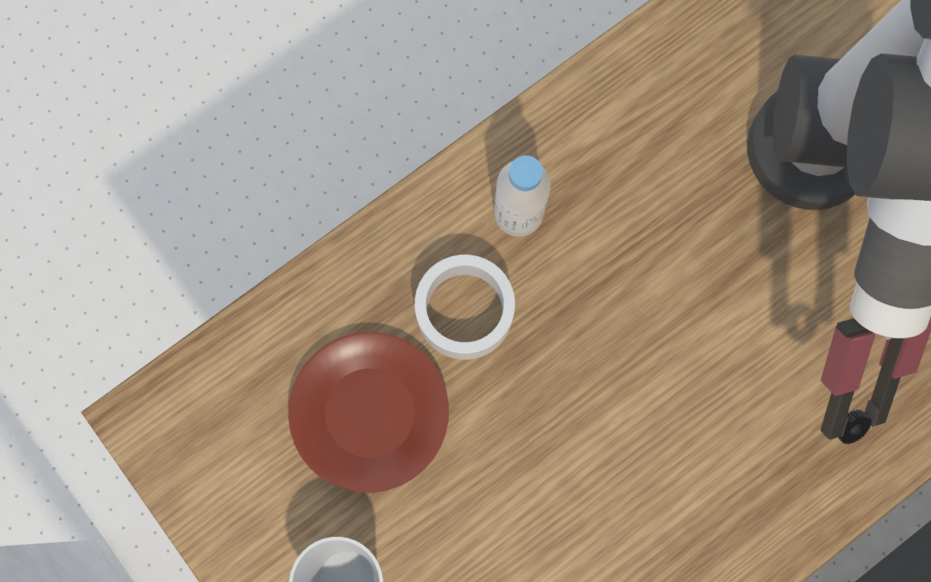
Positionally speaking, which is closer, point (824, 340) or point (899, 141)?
point (899, 141)

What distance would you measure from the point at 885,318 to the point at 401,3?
1.393 m

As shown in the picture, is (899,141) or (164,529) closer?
(899,141)

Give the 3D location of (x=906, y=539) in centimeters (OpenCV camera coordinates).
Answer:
(71.5, 40.3, 196.5)

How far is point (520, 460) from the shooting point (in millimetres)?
1199

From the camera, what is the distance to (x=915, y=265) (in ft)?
2.882

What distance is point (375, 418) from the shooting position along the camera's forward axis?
1.203 m

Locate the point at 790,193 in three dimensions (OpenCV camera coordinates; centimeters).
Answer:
(32.6, -9.7, 121.5)

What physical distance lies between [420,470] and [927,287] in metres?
0.511

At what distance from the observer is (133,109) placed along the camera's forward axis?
6.881 feet

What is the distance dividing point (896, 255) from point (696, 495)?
39.6 cm

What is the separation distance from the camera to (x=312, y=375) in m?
1.199

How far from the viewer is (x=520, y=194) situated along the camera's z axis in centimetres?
111.6

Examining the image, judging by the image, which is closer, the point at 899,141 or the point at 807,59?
the point at 899,141

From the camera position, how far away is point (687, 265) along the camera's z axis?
1.235m

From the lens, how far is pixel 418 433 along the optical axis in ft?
3.923

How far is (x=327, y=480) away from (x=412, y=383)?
0.126m
